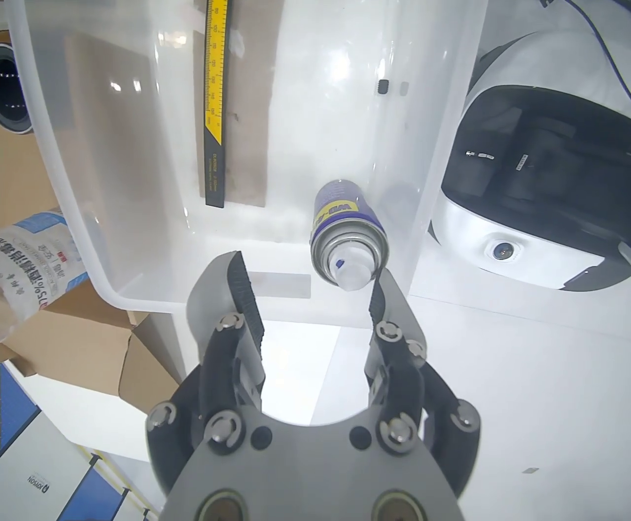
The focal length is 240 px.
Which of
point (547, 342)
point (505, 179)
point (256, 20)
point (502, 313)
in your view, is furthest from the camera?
point (547, 342)

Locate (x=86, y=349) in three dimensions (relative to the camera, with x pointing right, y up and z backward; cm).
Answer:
(-27.5, -9.6, -27.1)

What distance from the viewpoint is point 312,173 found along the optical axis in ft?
0.65

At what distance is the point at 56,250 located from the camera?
6.65 inches

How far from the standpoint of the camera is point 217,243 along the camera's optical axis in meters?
0.23

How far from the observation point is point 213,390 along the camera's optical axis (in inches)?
2.79

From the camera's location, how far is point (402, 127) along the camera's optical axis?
176 millimetres

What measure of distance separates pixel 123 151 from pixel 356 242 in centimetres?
17.7

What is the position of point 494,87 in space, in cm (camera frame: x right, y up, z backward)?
(39.9, 40.2, -47.6)

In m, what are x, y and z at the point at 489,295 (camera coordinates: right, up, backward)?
(0.793, -0.109, -1.027)

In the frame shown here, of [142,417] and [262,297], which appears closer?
[262,297]

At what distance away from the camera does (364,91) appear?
0.17m

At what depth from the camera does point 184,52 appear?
158 millimetres

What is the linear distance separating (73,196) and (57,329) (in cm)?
20.9

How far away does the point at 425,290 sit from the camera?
1.04 m

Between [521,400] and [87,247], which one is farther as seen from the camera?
[521,400]

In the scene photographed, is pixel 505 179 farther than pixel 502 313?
No

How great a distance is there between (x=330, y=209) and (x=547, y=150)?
76.1cm

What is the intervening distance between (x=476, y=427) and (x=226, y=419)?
0.07 m

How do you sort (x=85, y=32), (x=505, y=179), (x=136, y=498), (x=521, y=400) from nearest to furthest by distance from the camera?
(x=85, y=32), (x=505, y=179), (x=521, y=400), (x=136, y=498)

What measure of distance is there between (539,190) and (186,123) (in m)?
0.81

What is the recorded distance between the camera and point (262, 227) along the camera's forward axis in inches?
8.83

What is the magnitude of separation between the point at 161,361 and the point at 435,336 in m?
1.21
